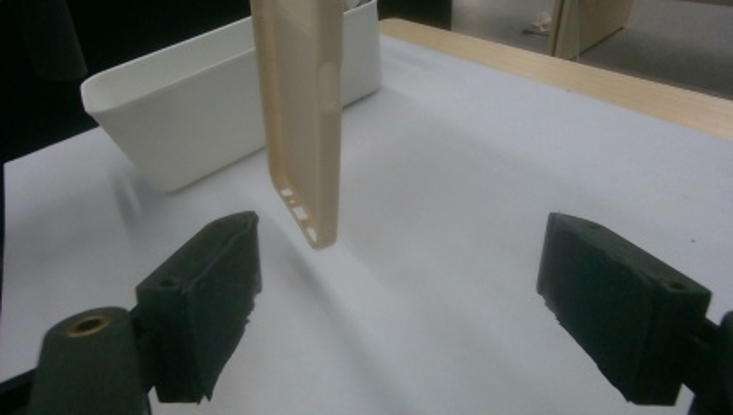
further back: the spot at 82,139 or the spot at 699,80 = spot at 699,80
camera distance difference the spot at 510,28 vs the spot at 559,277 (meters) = 2.04
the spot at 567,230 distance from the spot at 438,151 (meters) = 0.25
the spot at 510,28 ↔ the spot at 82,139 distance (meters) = 2.24
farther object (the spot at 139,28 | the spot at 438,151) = spot at 139,28
